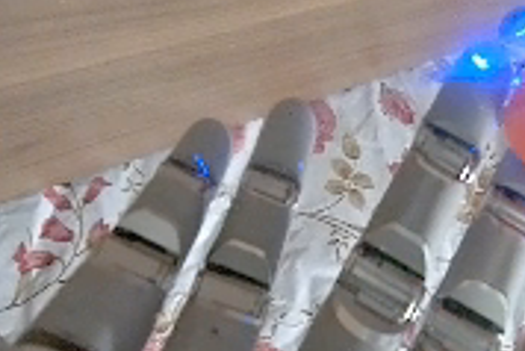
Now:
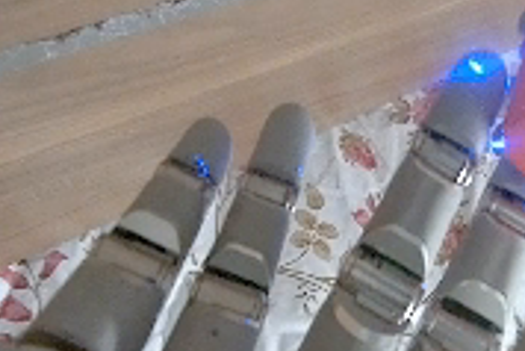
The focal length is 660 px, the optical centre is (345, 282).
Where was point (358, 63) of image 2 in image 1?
[406, 12]
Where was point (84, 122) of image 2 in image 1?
[143, 38]
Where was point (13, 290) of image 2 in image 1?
[56, 211]
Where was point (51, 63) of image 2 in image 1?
out of view
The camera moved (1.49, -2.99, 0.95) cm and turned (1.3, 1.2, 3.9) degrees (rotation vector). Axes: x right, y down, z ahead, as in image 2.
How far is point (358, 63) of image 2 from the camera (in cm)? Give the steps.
Same point in image 1: (406, 12)
Lens distortion: small, but non-square pixels can throw off triangulation
Estimated depth ~ 53.1 cm
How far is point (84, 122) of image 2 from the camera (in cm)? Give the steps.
Same point in image 1: (143, 38)
Lens distortion: small, but non-square pixels can throw off triangulation
Estimated depth ~ 37.7 cm
